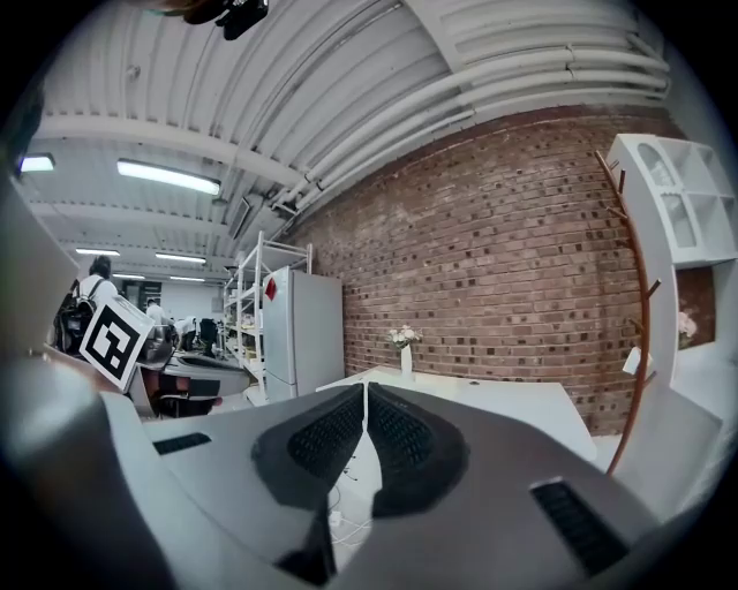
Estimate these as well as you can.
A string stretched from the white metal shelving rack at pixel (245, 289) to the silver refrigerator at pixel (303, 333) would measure 203.3 cm.
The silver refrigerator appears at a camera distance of 121.2 cm.
